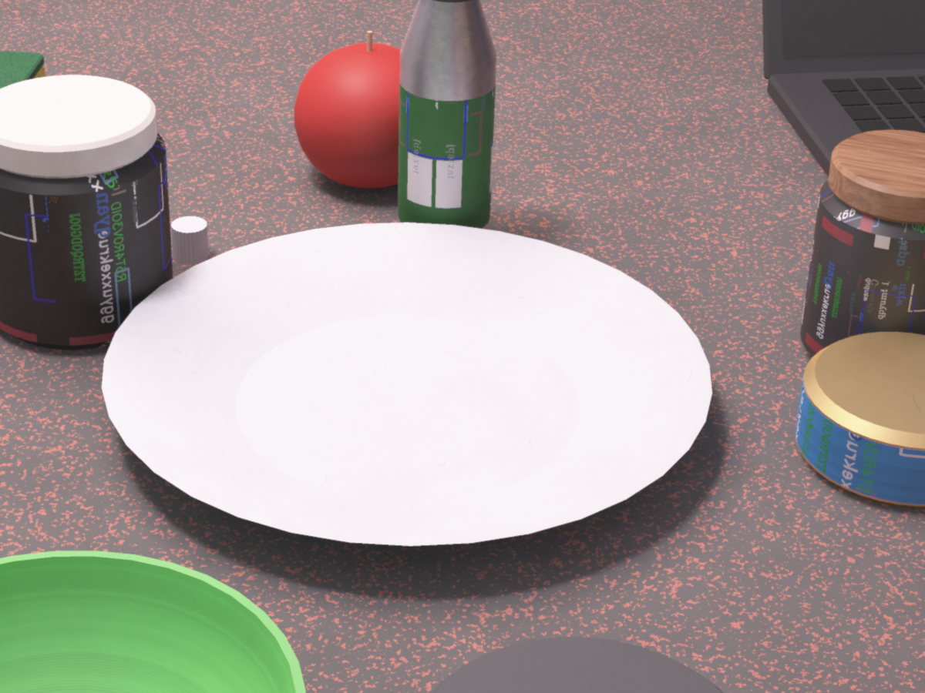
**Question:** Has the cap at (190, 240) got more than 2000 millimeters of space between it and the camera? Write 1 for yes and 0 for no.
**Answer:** 0

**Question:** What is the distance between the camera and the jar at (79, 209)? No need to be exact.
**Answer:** 789 millimeters.

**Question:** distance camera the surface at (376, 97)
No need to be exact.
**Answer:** 927 millimeters.

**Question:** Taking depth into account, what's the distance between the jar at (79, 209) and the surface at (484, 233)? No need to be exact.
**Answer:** 194 millimeters.

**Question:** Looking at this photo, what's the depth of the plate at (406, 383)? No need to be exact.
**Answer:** 807 millimeters.

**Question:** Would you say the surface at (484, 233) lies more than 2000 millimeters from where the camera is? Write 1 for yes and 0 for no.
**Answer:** 0

